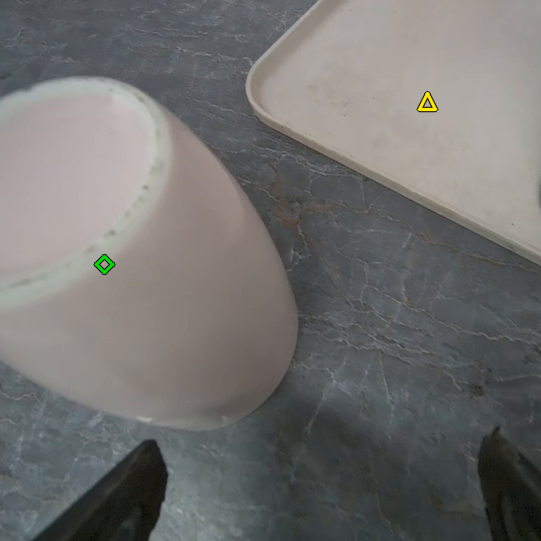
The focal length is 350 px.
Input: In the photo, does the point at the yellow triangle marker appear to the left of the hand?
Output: No
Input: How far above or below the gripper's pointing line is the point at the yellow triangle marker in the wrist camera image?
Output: Should be 7.5 cm up.
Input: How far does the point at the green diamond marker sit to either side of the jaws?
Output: Close to 3.9 cm left.
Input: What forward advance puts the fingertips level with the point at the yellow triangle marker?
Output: Roughly 16.5 cm.
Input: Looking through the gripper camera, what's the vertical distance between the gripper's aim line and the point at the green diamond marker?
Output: It's 5.9 cm up.
